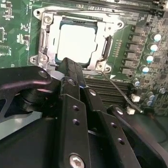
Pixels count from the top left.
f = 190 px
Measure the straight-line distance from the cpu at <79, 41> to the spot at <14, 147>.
Around 174 millimetres.

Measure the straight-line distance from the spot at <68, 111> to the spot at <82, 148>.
Around 21 millimetres.

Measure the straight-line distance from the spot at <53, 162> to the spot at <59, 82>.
Around 66 millimetres.

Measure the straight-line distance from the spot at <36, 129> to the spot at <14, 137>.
Around 11 millimetres.

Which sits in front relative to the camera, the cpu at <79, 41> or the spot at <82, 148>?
Going with the spot at <82, 148>.

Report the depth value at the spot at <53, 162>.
That's 65 millimetres.

